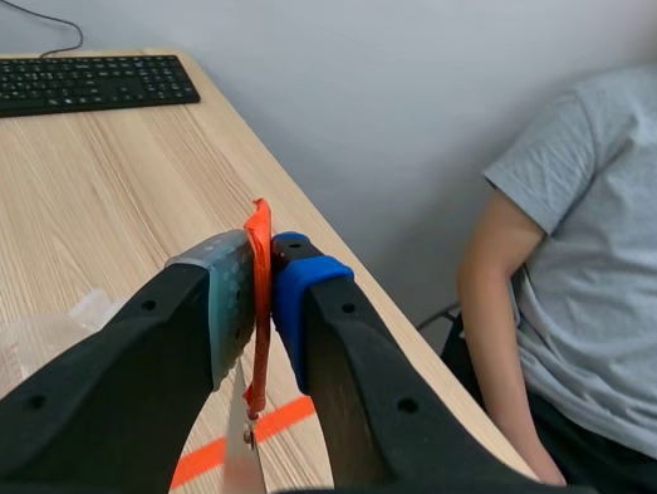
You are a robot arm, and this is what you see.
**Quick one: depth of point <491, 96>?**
Roughly 83.8 cm

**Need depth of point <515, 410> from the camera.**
Roughly 71.2 cm

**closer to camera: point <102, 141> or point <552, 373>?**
Point <102, 141>

